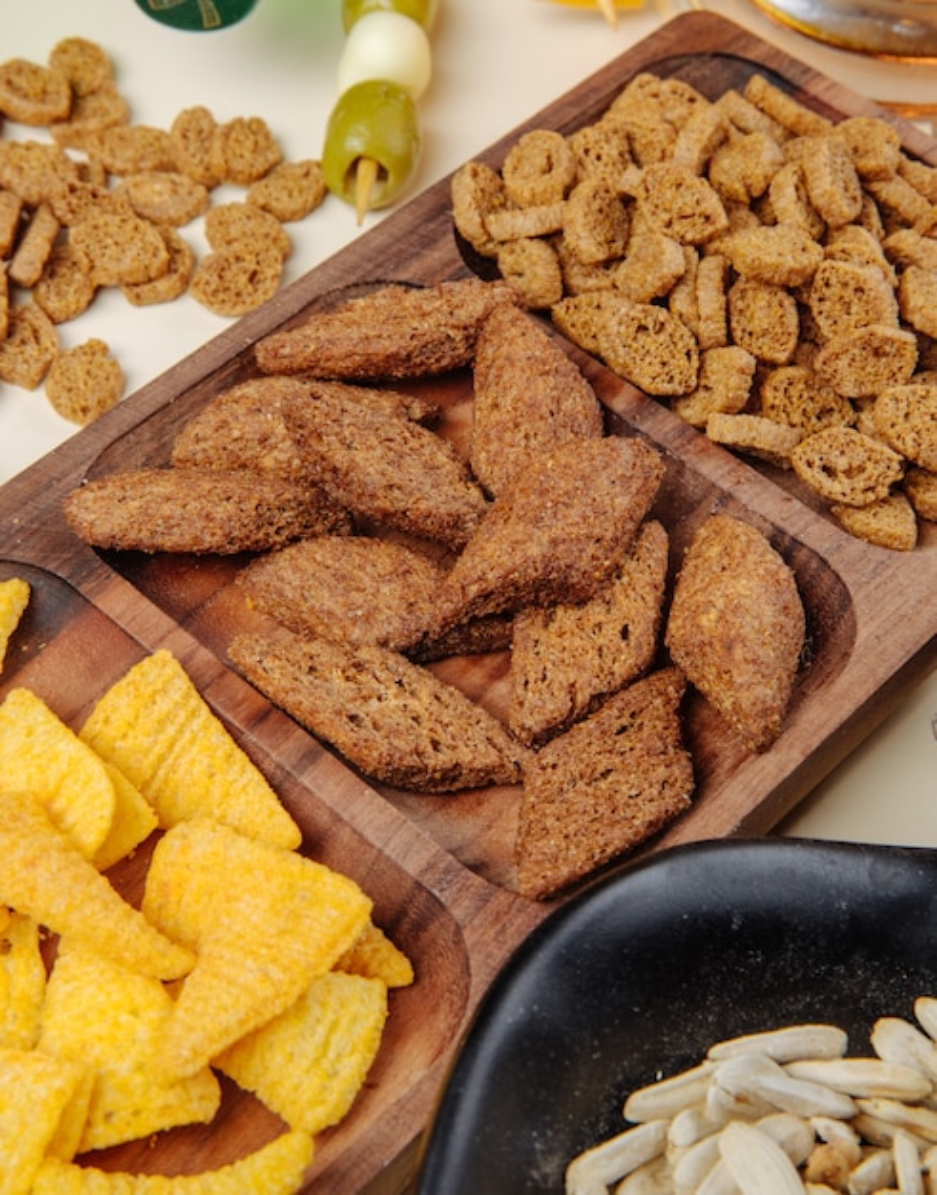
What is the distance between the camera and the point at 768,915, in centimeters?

approx. 29.1 cm

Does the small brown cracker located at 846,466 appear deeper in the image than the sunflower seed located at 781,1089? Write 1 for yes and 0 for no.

1

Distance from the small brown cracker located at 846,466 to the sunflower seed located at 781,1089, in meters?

approx. 0.123 m

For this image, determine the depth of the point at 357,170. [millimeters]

approx. 433 mm

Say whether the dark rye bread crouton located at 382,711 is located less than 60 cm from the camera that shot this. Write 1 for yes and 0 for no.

1

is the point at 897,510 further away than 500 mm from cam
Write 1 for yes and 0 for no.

0

